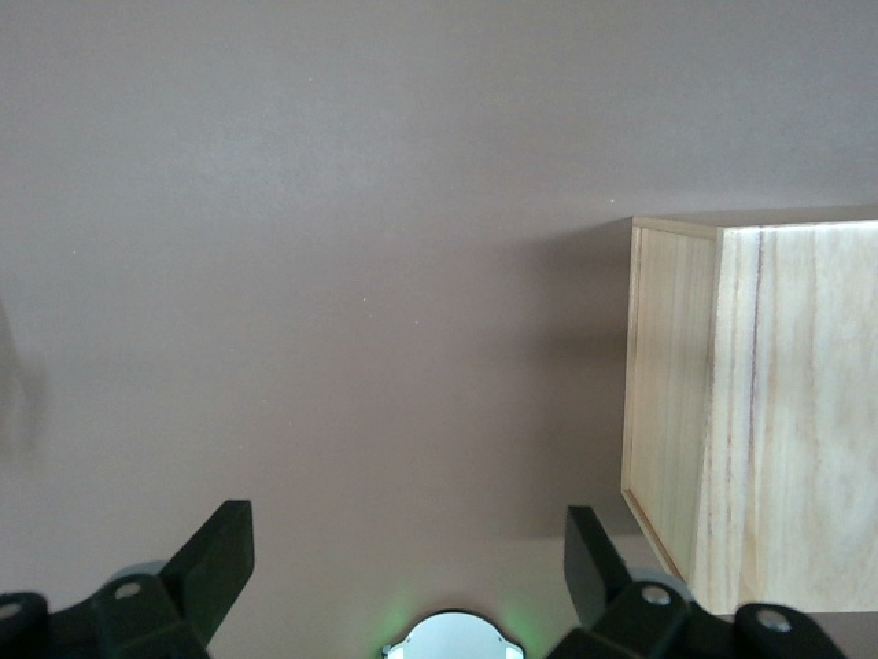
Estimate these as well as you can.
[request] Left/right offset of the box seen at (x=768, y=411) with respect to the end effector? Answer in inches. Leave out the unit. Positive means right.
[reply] 10.8
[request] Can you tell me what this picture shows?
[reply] A pale wooden box sits on the right against a plain greyish surface, with two black gripper fingers and a white rounded part with a green glow at the bottom edge.
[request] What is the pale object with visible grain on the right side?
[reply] It looks like a light-colored wooden box.
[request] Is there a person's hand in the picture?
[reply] No, no hand is visible.
